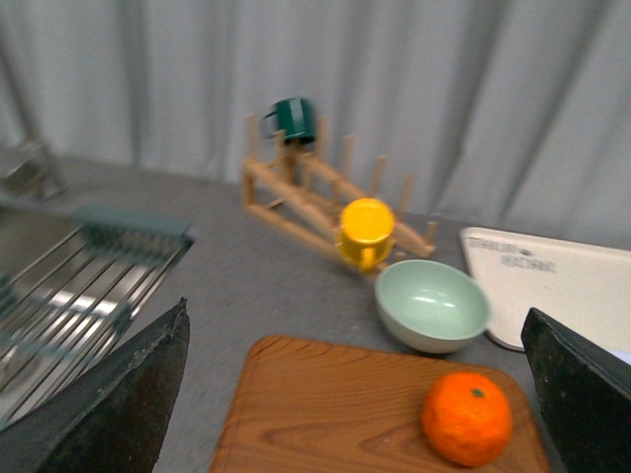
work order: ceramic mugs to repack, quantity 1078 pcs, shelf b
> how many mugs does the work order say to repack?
it says to repack 1078 pcs.
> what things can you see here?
orange, wooden board, green bowl, two mugs, wooden rack, white tray, metal rack, gripper fingers
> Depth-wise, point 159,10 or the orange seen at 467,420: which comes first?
orange seen at 467,420
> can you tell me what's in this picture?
a gripper's dark fingers frame a grey countertop with kitchen items on it, in front of a pale curtain-like backdrop.
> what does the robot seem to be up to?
probably handling kitchen items on a counter
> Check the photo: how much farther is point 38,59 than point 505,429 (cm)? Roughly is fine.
41
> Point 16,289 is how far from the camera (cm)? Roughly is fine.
57
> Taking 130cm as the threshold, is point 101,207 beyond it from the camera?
No.
